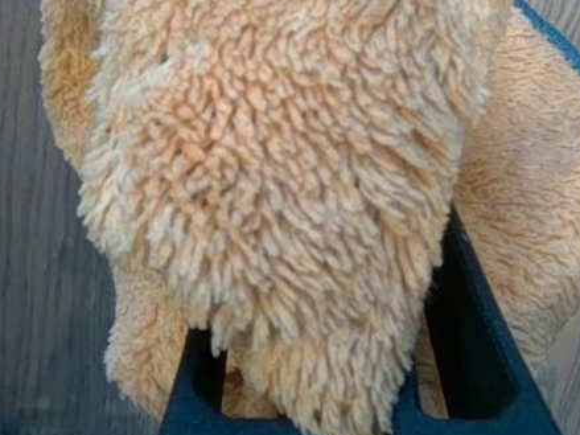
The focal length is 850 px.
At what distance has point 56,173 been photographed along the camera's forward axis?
45.1cm

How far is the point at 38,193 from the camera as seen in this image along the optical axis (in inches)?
17.96

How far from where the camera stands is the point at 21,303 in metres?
0.488

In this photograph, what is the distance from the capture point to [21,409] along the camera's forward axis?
0.522m

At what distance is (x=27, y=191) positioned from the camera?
0.455 meters

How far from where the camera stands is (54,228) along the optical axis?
1.528 feet

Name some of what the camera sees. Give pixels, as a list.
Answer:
- orange cloth (293, 35)
